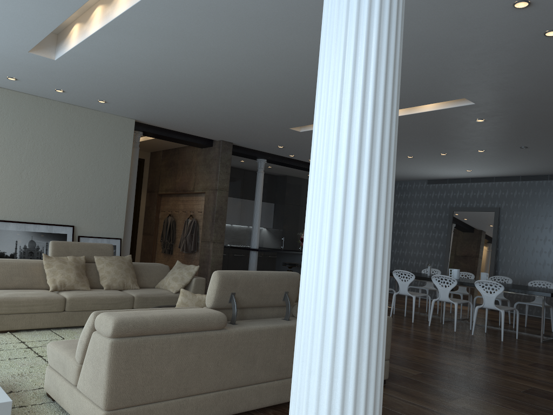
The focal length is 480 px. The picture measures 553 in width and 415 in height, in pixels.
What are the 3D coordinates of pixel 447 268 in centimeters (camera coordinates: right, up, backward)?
(408, -146, -1143)

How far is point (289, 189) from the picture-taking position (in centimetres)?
1357

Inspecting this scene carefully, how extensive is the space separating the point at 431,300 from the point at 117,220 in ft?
25.4

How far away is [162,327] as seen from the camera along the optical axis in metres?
2.72

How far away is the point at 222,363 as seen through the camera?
9.82 feet

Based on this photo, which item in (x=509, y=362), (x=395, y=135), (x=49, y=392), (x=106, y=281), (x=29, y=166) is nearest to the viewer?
(x=395, y=135)

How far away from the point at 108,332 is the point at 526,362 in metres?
4.91

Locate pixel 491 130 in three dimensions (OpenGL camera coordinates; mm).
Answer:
(3118, 1115, -6938)

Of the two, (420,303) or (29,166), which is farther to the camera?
(420,303)

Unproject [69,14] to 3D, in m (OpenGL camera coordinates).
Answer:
(-1.81, 1.69, -4.20)

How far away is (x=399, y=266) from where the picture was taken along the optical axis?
1258cm

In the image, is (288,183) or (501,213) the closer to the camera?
(501,213)

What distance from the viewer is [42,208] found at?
7.11 m

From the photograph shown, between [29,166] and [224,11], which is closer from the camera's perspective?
[224,11]

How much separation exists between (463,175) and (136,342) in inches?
398

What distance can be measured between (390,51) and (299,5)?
120 inches

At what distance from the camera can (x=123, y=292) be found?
5.84 m

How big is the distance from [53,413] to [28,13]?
3.36m

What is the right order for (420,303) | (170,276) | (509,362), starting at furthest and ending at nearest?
1. (420,303)
2. (170,276)
3. (509,362)

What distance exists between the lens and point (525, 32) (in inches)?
151

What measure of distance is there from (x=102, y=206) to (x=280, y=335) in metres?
5.31

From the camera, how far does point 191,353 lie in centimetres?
285

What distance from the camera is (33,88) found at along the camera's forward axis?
21.9 ft
